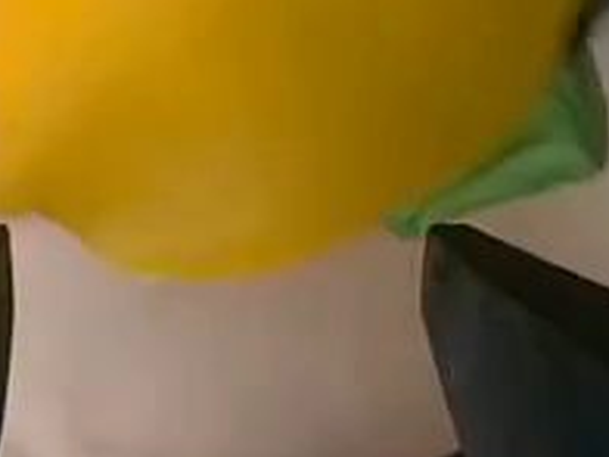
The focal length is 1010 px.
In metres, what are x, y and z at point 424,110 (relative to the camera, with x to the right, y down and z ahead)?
(0.012, -0.012, 0.104)

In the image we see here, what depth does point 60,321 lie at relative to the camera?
0.174 metres

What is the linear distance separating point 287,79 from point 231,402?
0.107m

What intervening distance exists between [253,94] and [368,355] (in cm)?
9.6

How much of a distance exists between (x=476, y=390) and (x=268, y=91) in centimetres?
3.5

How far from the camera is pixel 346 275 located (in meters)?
0.170

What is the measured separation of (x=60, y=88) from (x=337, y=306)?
9.0cm

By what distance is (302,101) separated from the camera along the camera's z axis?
9.9 centimetres

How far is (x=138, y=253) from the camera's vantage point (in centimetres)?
10.8

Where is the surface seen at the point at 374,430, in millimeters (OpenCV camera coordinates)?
(12, 38, 201)

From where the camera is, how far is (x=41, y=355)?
0.591 ft

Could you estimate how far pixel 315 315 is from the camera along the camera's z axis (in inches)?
6.96

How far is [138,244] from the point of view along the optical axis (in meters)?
0.106

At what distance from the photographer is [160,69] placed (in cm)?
9.4

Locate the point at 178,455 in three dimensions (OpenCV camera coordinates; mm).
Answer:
(-26, 44, 203)

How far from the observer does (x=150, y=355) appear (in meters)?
0.182

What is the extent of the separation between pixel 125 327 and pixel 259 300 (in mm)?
24
